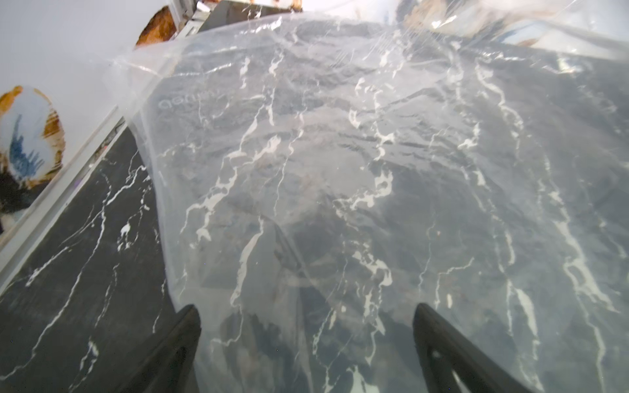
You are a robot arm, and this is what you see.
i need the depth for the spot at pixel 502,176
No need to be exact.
201 mm

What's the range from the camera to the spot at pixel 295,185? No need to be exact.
183 mm

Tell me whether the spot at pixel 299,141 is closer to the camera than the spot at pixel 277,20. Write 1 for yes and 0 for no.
1

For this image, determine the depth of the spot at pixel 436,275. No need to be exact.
158 mm

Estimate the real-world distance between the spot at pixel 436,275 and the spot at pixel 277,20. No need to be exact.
342 mm

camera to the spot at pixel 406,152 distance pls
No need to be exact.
208 mm

